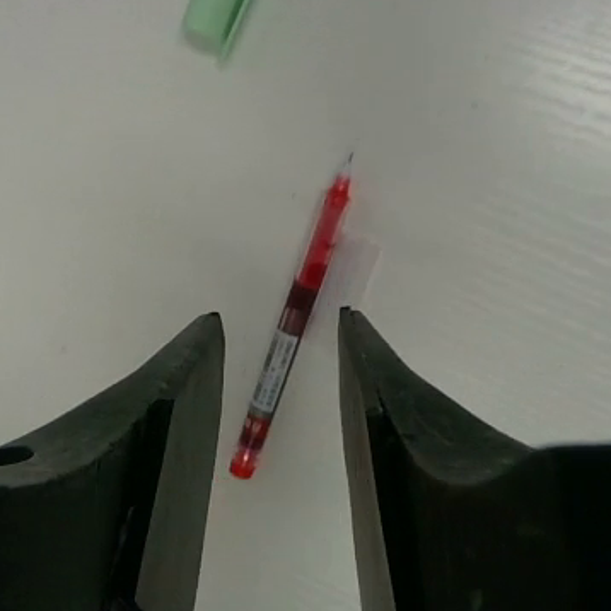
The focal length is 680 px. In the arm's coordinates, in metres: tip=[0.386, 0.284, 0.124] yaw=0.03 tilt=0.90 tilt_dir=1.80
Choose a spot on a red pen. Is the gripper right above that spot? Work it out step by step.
Red pen: at (321, 246)
Where the gripper would land: (354, 293)
Gap right in the picture ~ -0.010 m
Gap up in the picture ~ 0.017 m
Picture right, in the arm's axes = (cos(yaw), sin(yaw)) = (cos(0.03), sin(0.03)) = (1.000, 0.030)
Picture up, in the arm's axes = (-sin(yaw), cos(yaw)) = (-0.030, 1.000)
Move = gap right * picture right + gap up * picture up = -0.010 * (1.000, 0.030) + 0.017 * (-0.030, 1.000) = (-0.011, 0.017) m
Goal = tip + move = (0.386, 0.284) + (-0.011, 0.017) = (0.375, 0.301) m
Length of the move = sqrt((-0.011)**2 + 0.017**2) = 0.02025 m
Lined up (within 0.02 m)? 0.02025 >= 0.02, so no
